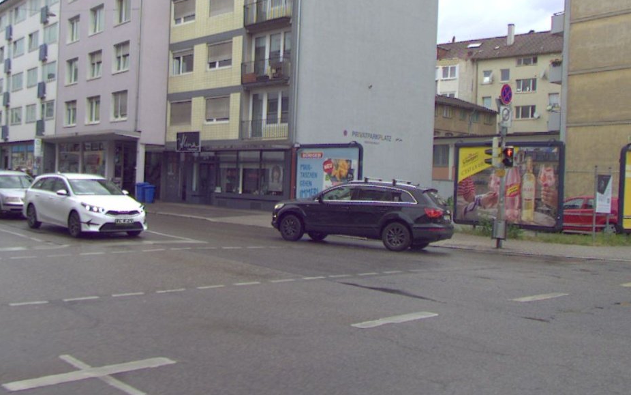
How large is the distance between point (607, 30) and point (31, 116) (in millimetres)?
39326

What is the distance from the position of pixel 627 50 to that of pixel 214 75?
2153 cm

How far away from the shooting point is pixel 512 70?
256 feet

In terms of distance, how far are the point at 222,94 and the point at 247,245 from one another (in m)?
19.3

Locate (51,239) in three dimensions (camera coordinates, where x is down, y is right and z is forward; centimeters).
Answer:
(97, -623, 1528)

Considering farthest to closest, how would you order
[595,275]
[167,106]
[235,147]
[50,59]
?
[50,59], [167,106], [235,147], [595,275]

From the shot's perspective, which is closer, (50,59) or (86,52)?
(86,52)

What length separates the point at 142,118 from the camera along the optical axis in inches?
1446

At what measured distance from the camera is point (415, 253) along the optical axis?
673 inches

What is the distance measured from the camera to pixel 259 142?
3258 centimetres

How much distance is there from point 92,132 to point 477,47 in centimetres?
5603

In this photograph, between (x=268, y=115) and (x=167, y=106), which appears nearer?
(x=268, y=115)

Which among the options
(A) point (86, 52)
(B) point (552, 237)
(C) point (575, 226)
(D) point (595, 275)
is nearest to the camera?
(D) point (595, 275)

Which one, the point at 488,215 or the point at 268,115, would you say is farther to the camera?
the point at 268,115

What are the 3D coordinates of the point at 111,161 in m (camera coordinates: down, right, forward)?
(-2.12, -12.45, 39.93)

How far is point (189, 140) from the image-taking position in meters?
34.1

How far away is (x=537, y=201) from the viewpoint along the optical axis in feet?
78.4

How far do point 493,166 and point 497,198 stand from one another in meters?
1.48

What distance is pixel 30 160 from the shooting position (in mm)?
50886

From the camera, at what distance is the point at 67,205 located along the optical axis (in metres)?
15.9

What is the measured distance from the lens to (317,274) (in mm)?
11805

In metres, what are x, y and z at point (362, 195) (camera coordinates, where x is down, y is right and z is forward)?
(-0.06, 1.19, 18.35)

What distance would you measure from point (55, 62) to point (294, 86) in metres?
23.6
